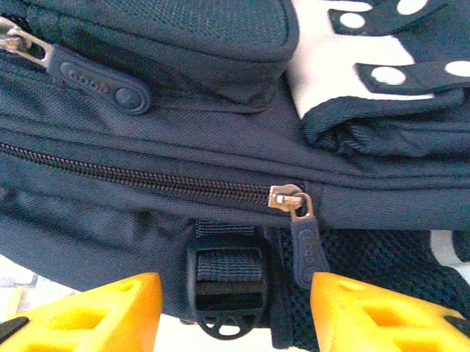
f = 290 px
> In the picture, does the path from the bag at <216, 216> to the black strap buckle at <221, 303> go down or up?
down
> Moving the gripper 0.06 meters ahead, are its fingertips left short of the bag at <216, 216>? (yes/no)
no
